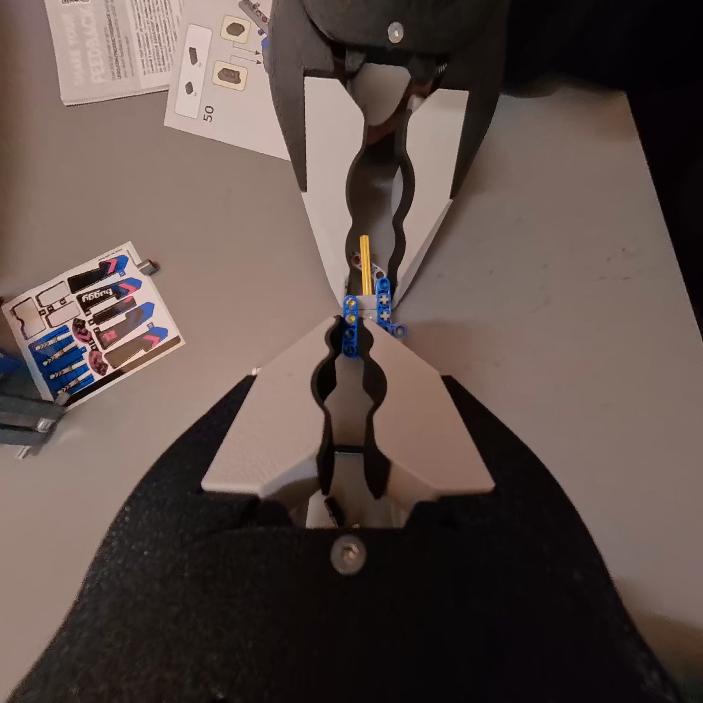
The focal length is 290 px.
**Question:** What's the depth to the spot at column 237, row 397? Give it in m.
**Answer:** 0.088

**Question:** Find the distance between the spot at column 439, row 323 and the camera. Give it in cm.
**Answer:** 18.6

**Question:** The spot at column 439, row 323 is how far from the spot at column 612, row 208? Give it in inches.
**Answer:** 5.8

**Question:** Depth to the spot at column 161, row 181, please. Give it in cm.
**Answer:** 19.8

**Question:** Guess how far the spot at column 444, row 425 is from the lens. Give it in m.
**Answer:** 0.079

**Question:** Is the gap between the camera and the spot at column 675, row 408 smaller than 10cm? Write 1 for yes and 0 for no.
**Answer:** 0

